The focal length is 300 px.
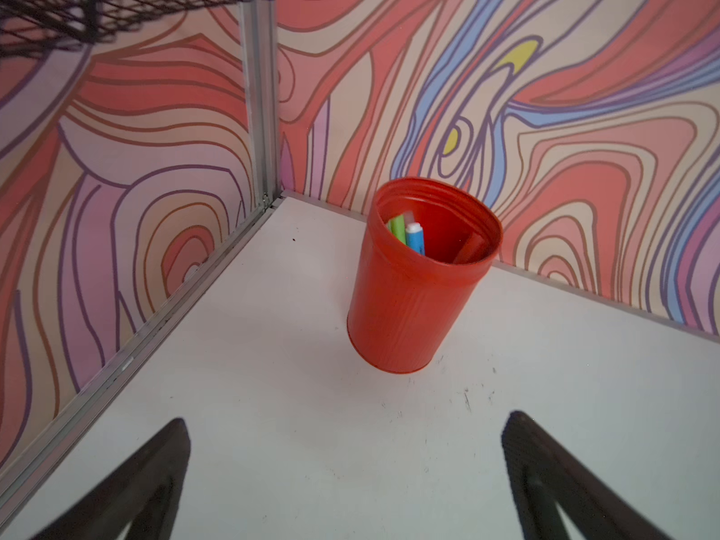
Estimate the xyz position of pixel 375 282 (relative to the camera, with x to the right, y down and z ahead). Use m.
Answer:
(0.012, 0.010, 0.257)

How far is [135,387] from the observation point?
0.870 feet

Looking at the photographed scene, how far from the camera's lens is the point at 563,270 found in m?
0.482

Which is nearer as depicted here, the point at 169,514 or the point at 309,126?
the point at 169,514

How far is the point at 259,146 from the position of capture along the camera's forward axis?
0.463 m

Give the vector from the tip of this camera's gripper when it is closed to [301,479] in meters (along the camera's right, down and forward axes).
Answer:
(-0.041, 0.112, 0.151)

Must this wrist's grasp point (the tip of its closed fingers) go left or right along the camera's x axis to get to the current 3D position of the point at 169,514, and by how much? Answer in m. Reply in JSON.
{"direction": "left", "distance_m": 0.044}

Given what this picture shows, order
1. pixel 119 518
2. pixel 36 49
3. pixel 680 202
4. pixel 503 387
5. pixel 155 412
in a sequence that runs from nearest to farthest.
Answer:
1. pixel 119 518
2. pixel 36 49
3. pixel 155 412
4. pixel 503 387
5. pixel 680 202

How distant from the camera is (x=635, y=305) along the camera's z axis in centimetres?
48.5

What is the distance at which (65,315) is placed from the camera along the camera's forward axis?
252 millimetres

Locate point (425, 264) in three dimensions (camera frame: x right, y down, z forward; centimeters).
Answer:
(4.6, -0.4, 21.8)

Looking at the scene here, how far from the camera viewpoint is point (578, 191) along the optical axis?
412 mm

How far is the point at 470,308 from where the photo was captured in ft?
1.314

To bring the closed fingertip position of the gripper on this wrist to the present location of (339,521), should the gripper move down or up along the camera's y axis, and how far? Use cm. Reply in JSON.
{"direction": "down", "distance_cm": 13.2}

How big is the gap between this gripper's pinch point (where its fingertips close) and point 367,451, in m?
0.202

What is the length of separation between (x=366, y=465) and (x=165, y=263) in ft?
1.018

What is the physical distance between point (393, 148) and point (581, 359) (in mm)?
344

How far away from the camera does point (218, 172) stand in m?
0.400

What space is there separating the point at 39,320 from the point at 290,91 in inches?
15.22

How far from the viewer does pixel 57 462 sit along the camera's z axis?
8.75 inches

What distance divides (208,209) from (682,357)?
0.634 m

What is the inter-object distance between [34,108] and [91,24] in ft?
0.246

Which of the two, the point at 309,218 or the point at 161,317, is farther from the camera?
the point at 309,218

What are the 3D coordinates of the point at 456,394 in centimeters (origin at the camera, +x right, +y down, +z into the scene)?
(9.7, 11.9, 32.0)

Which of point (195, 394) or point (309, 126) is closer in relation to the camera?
point (195, 394)

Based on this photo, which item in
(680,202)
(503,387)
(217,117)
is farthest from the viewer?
(680,202)

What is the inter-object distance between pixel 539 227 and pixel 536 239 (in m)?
0.018
